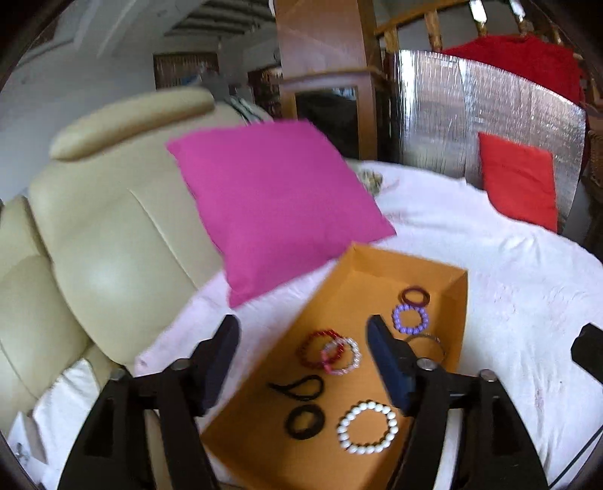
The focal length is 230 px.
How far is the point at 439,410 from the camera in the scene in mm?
49

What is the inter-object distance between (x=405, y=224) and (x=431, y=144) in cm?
59.0

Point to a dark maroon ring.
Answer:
(415, 296)

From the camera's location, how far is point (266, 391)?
241 millimetres

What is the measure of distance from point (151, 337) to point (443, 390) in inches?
16.56

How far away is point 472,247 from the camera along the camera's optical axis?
43.4 cm

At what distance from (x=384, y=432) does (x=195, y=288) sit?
0.374m

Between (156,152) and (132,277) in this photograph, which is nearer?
(132,277)

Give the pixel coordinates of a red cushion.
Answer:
[520, 180]

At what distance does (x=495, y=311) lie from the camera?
28.1 cm

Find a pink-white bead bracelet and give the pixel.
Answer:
(345, 356)

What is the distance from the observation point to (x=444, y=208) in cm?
53.3

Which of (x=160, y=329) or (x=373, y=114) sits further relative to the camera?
(x=373, y=114)

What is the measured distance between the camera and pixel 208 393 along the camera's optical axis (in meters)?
0.067

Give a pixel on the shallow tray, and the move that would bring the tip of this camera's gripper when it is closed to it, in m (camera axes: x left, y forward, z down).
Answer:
(341,287), offset (-0.068, 0.248, 0.012)

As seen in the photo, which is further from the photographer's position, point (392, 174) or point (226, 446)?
point (392, 174)

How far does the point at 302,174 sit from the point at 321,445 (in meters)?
0.427

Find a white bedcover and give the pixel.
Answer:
(509, 302)

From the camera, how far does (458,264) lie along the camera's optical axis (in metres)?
0.390

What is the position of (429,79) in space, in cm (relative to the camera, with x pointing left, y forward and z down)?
(-54.4, 64.3, -75.8)

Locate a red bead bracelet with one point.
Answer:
[315,345]

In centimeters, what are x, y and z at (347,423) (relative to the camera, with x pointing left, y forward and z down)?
(-5.0, 20.1, 17.7)

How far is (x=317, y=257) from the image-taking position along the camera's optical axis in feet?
1.317
